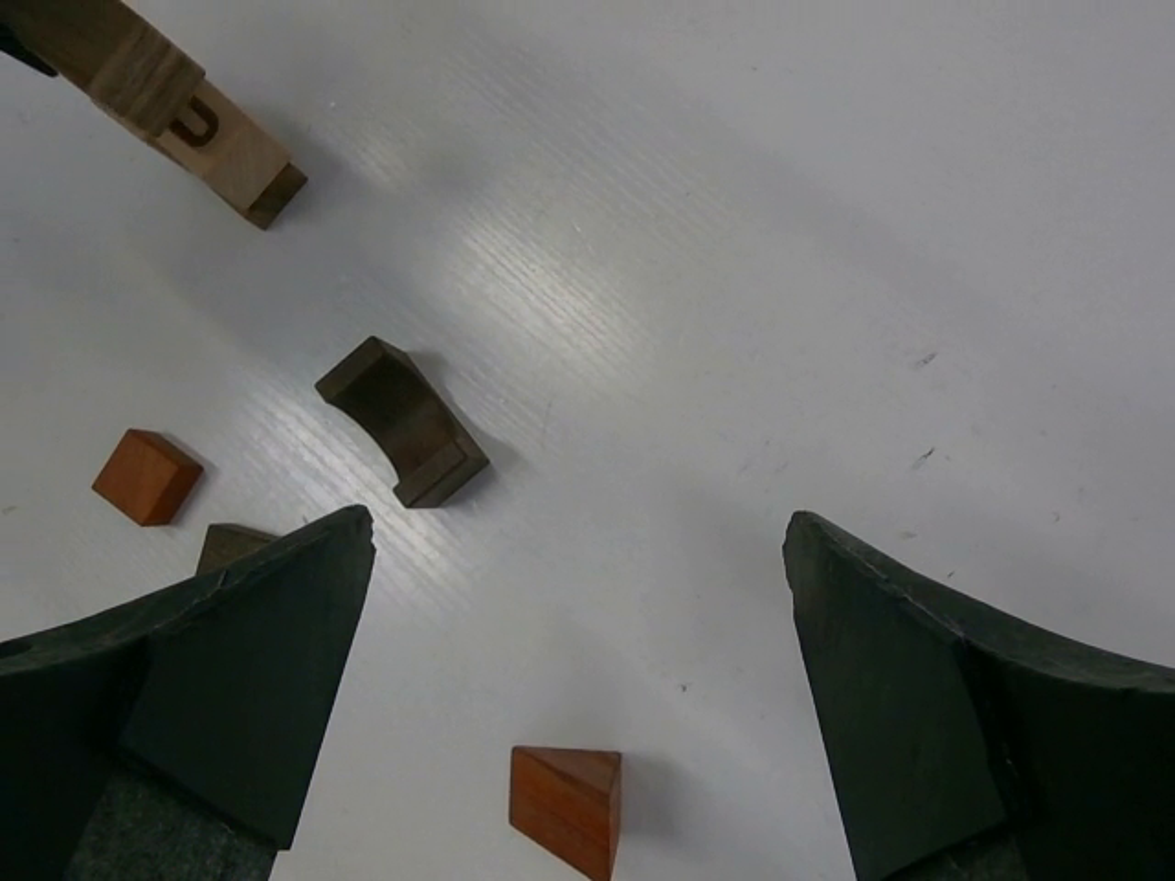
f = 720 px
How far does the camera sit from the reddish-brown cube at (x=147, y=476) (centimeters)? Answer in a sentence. The estimated depth of the reddish-brown cube at (x=147, y=476) from the camera is 28.7 cm.
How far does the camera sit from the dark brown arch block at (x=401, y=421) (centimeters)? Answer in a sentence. The estimated depth of the dark brown arch block at (x=401, y=421) from the camera is 27.5 cm.
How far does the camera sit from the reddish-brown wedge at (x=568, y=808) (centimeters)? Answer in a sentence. The estimated depth of the reddish-brown wedge at (x=568, y=808) from the camera is 24.2 cm.
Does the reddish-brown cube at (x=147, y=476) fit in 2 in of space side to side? yes
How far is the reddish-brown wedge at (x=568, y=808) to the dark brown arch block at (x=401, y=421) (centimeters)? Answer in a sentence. The Euclidean distance from the reddish-brown wedge at (x=568, y=808) to the dark brown arch block at (x=401, y=421) measures 15.0 cm.
